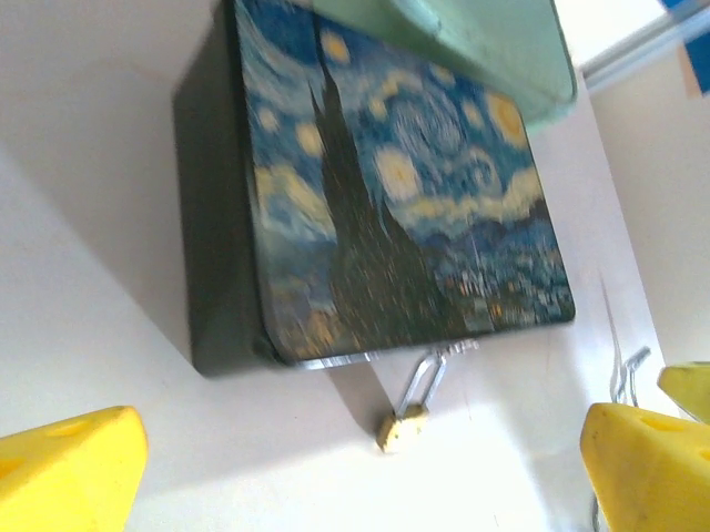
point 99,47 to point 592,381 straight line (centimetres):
52.6
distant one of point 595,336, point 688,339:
point 688,339
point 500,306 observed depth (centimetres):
25.5
